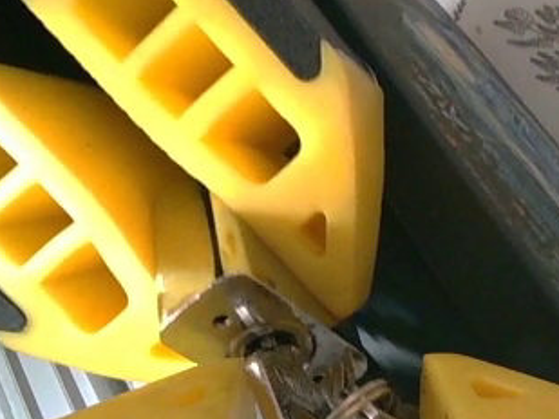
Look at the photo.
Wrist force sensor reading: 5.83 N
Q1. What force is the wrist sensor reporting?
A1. The wrist force sensor reads 5.83 N.

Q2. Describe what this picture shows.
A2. A close-up of yellow gripper fingers with shiny silver metal pieces between them at the bottom, beside a dark glossy-edged object and a pale patterned surface at the top right.

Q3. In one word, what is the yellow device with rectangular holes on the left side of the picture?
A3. Gripper

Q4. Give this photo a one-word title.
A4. Gripping

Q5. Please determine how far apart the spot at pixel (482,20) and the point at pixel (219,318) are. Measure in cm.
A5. It's about 21.3 centimetres.

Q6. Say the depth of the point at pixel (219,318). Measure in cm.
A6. Roughly 9.2 centimetres.

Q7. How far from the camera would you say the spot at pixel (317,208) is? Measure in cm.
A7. It's roughly 9.5 centimetres from the lens.

